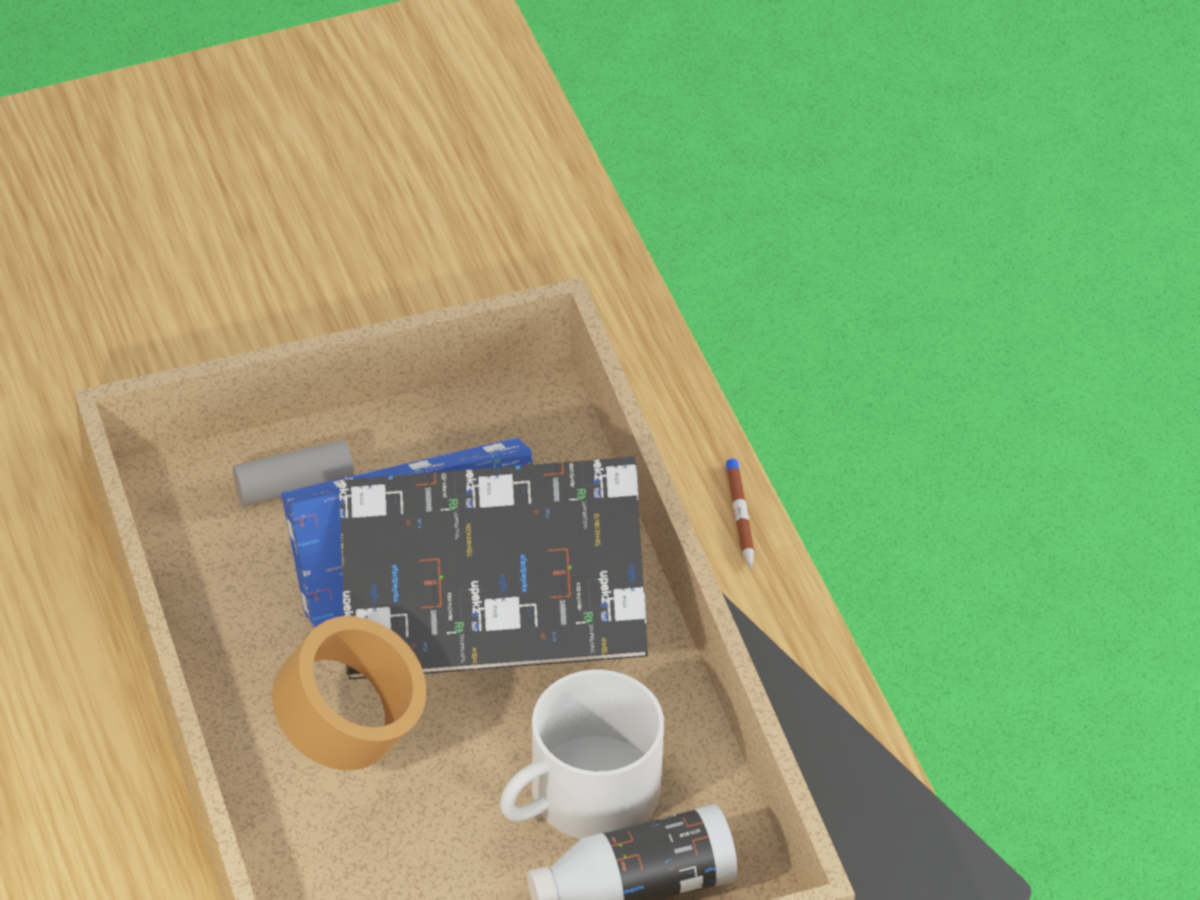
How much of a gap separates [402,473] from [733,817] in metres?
0.351

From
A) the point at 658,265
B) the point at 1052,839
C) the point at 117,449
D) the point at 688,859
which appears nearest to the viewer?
the point at 688,859

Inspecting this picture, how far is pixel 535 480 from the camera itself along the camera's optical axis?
9.206ft

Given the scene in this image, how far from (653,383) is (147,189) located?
0.457m

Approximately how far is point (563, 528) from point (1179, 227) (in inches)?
70.78

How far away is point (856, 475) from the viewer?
417.4 centimetres

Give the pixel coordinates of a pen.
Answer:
(740, 510)

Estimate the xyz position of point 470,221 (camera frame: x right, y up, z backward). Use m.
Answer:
(-0.105, 0.184, -3.142)

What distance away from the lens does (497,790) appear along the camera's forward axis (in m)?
2.769

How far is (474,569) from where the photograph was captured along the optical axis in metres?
2.788

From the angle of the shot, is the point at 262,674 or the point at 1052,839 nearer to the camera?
the point at 262,674

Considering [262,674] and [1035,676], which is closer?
[262,674]

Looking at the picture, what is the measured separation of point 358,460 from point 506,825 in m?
0.358

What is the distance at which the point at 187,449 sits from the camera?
9.755ft

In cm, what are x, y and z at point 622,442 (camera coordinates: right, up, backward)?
(1.7, 0.6, -293.7)

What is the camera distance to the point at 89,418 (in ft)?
9.503

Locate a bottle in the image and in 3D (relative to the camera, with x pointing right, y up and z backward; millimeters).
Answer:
(643,861), at (30, -282, -2669)

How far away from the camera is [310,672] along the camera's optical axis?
268.4 cm

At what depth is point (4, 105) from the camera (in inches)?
126.76
